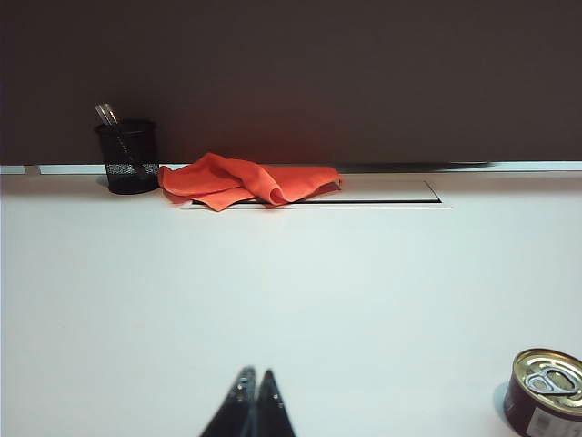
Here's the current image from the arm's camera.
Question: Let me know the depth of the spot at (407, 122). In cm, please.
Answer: Roughly 68.7 cm from the viewpoint.

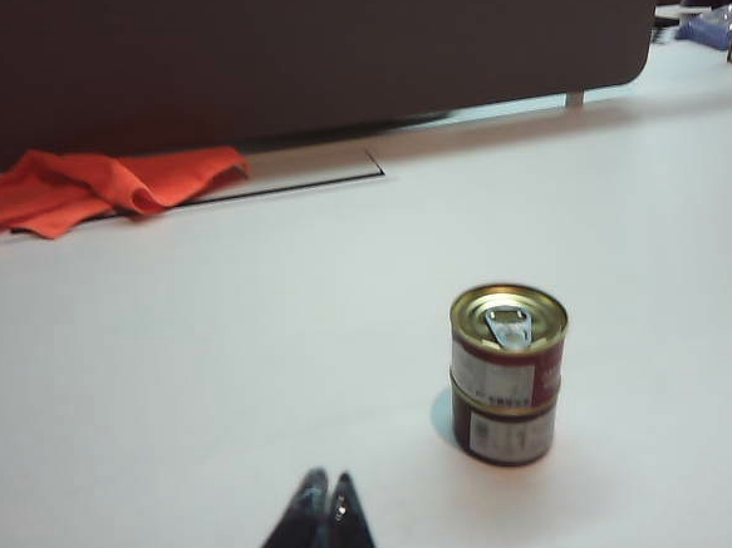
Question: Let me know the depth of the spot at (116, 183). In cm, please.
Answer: Roughly 57.4 cm from the viewpoint.

